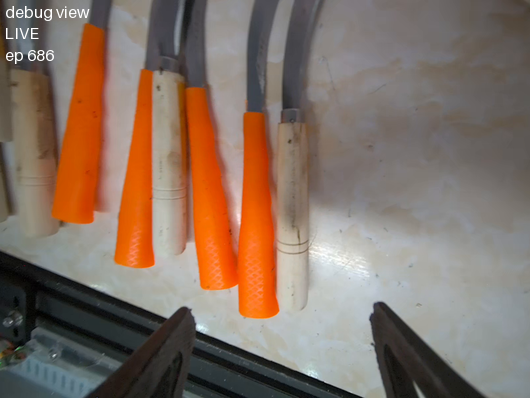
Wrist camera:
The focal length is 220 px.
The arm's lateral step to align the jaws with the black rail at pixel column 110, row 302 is 171 mm to the left.
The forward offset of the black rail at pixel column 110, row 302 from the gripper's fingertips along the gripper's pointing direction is 86 mm.
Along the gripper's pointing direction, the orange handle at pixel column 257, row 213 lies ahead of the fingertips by 82 mm.
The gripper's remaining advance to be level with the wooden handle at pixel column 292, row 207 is 74 mm.
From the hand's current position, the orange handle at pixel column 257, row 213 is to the left.
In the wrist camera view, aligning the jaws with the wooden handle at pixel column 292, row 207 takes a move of 5 mm to the right and 9 mm up.
